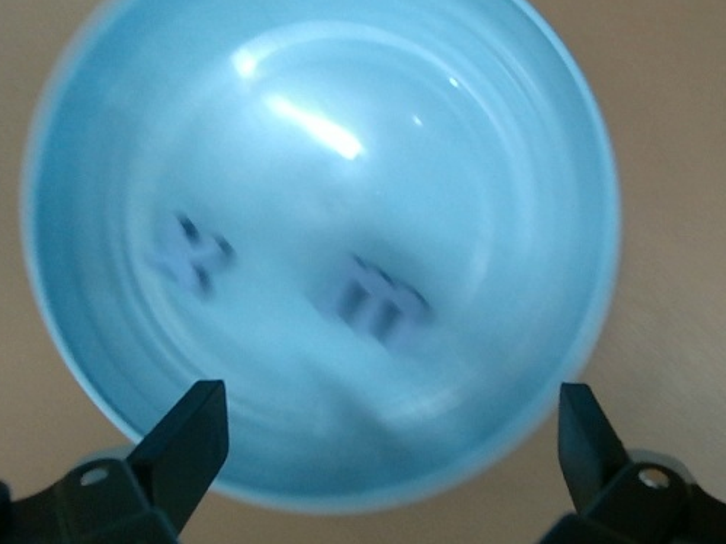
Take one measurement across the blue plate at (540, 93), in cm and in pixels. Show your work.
Real span ≈ 20.2 cm
Opposite edges: (64, 60), (582, 365)
Apparent span = √((582 - 64)² + (365 - 60)²) = 601 px
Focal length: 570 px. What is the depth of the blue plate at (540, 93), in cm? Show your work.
Distance from the camera = focal length · real span / apparent span = 570 · 20.2 / 601 = 19.2 cm
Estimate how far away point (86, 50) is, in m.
0.187
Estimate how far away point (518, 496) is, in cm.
22.1
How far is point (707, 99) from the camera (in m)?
0.220
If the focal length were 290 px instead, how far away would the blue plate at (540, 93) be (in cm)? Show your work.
Distance from the camera = focal length · real span / apparent span = 290 · 20.2 / 601 = 9.7 cm
